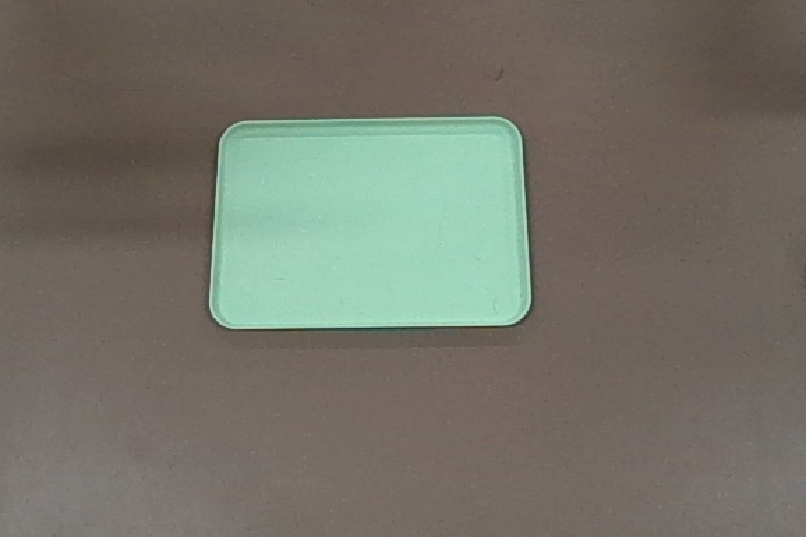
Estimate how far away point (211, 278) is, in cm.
111.1
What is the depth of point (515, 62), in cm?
121.0
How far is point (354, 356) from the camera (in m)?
1.079
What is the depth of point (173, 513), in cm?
101.9
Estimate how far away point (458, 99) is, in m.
1.188
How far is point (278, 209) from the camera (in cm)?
113.6
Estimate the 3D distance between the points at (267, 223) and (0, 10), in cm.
49.0
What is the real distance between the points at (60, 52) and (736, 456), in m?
0.981
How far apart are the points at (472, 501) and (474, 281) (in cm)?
25.0
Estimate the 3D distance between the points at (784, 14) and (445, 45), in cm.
45.4
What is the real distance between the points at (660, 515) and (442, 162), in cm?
47.7
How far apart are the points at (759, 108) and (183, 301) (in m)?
0.769
